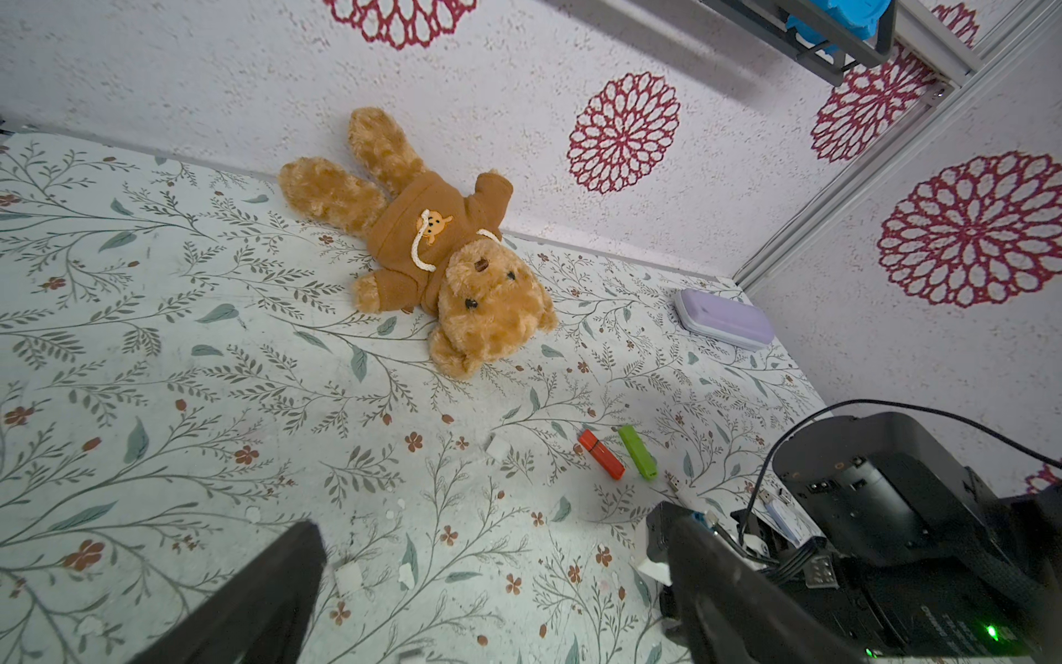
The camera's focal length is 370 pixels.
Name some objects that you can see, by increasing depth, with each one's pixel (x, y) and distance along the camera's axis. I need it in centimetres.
1. white eraser: [348, 577]; 26.1 cm
2. white eraser: [496, 447]; 36.5 cm
3. red marker cap: [608, 461]; 39.2 cm
4. brown teddy bear: [438, 249]; 39.8 cm
5. green marker cap: [644, 462]; 40.9 cm
6. gray metal rack: [841, 50]; 42.3 cm
7. purple pencil case: [742, 325]; 62.6 cm

